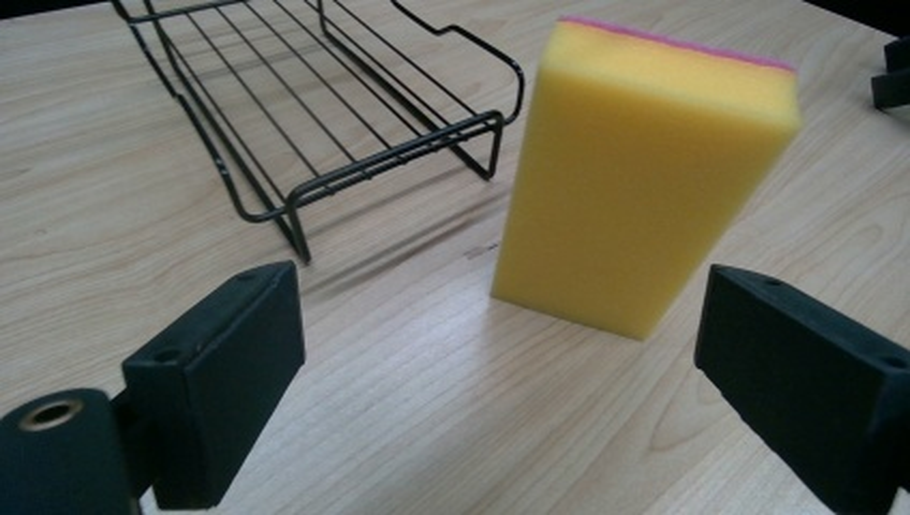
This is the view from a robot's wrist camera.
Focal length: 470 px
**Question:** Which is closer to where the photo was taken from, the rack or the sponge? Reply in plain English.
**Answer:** For the rack versus the sponge, closer to the camera is the sponge.

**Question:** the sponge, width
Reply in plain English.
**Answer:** Measured across, the sponge comes to 6.7 centimeters.

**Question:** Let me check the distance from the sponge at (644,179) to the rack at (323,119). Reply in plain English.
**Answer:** The distance from the sponge to the rack is 20.4 centimeters.

